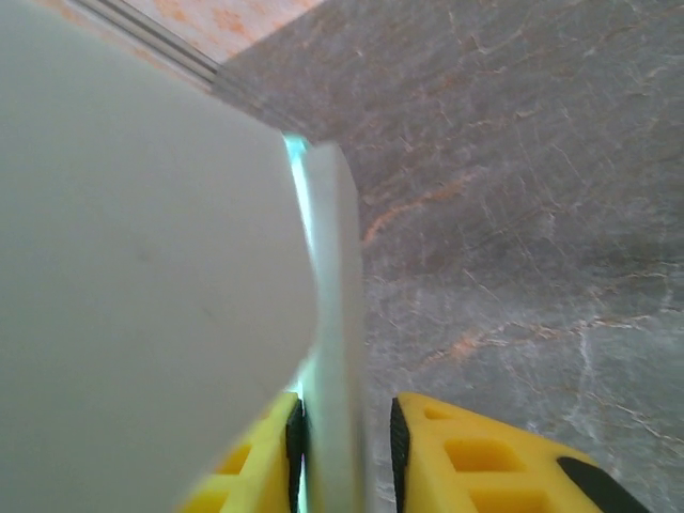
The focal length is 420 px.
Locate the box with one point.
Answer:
[139, 267]

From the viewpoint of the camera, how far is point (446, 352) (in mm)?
237

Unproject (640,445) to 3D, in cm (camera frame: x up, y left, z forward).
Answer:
(-7.6, -11.7, 16.4)

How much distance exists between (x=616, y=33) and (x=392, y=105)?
6.16 inches

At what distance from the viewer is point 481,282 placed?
9.22 inches

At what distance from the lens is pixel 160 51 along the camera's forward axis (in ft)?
2.227

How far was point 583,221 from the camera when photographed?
0.205 meters

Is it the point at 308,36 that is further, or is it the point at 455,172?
the point at 308,36

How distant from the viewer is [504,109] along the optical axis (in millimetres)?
257

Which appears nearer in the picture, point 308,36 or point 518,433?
point 518,433

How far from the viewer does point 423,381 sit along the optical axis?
0.792ft

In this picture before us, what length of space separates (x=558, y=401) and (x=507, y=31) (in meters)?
0.231

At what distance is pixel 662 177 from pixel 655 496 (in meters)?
0.131

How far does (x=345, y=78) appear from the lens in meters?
0.398

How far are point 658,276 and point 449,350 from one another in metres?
0.106

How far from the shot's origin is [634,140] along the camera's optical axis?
0.199 meters

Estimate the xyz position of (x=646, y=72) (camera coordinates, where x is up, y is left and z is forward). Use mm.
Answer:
(89, -148, 204)

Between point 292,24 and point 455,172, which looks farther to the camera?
point 292,24
